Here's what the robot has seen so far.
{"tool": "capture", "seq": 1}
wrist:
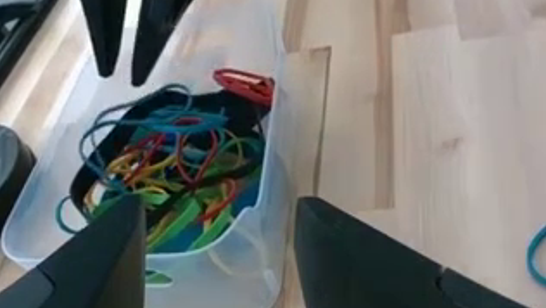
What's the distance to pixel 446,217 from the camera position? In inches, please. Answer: 12.4 inches
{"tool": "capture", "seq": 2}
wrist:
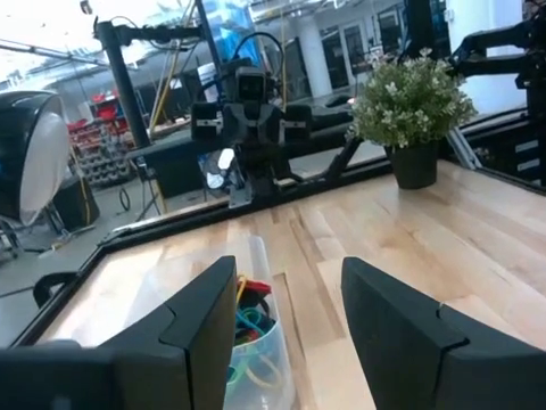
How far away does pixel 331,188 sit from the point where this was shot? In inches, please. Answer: 22.4 inches
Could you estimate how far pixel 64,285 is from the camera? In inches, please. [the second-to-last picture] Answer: 2.6 inches
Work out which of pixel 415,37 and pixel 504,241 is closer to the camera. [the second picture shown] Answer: pixel 504,241
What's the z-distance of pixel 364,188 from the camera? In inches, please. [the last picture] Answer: 20.5 inches
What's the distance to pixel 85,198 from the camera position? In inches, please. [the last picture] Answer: 125.1 inches
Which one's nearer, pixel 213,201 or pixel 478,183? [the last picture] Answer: pixel 478,183
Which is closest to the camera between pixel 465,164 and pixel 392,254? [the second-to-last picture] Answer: pixel 392,254
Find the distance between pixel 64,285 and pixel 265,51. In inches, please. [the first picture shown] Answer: 16.0 inches
